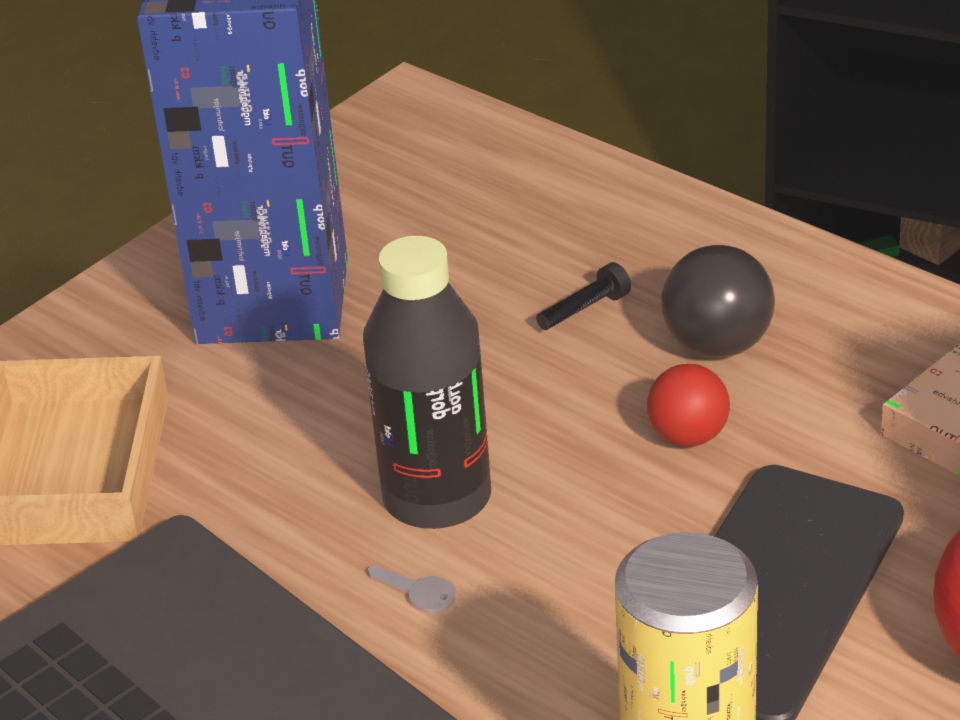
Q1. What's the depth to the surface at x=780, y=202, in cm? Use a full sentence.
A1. In camera coordinates, the surface at x=780, y=202 has a depth of 233.7 centimeters.

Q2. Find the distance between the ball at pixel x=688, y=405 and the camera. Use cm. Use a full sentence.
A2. Relative to the camera, the ball at pixel x=688, y=405 sits at a depth of 109.4 centimeters.

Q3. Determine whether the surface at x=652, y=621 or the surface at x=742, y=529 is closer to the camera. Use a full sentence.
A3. Looking at the surface at x=652, y=621 and the surface at x=742, y=529, what sits nearer the lens is the surface at x=652, y=621.

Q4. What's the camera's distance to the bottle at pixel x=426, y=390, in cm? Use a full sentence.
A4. The depth of the bottle at pixel x=426, y=390 is 103.4 centimeters.

